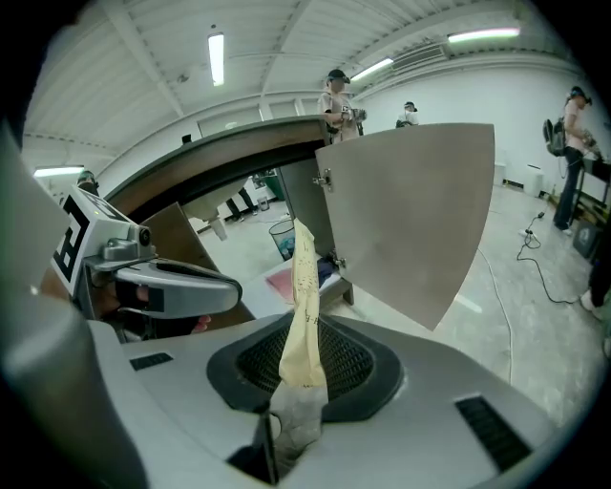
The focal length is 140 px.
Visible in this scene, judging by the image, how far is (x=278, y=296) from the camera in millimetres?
552

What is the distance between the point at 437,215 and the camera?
0.185 meters

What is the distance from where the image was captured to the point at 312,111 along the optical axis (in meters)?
3.318

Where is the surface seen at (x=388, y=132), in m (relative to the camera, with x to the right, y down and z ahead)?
(0.133, -0.183, 0.183)

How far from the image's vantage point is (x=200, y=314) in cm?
10.1

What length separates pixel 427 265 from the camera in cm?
23.8

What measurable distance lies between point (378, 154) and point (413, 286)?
0.294 m

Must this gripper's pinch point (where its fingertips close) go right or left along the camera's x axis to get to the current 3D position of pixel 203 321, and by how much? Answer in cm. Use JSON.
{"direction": "left", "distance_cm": 10.5}

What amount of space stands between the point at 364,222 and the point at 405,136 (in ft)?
0.657

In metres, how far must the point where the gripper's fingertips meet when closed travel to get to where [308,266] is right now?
0.039

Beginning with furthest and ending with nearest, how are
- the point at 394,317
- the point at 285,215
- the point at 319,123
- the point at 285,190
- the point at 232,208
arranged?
the point at 232,208 → the point at 285,215 → the point at 285,190 → the point at 394,317 → the point at 319,123

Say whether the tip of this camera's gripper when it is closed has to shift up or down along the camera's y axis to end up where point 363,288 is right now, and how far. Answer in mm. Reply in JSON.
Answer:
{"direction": "down", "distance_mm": 100}

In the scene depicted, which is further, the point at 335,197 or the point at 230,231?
the point at 230,231

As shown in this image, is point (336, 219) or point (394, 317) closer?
point (336, 219)

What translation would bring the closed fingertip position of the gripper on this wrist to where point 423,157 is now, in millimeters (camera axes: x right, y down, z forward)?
(181, -183, 55)

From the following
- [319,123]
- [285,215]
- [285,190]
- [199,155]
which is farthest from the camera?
[285,215]

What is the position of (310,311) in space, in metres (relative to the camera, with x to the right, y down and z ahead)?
(0.003, 0.048, 0.097)

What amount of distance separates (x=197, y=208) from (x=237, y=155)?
9.81 inches

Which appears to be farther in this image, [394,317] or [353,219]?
[394,317]

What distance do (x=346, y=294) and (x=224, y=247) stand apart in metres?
1.827

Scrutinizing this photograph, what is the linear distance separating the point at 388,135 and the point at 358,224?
0.693 feet

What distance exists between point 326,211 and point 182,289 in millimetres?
451

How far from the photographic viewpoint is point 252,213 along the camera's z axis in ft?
9.871

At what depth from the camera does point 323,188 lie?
1.411 feet

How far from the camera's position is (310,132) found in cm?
30.8

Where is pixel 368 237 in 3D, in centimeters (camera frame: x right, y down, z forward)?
(15.3, -1.7, 34.4)

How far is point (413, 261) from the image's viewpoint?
0.262 meters
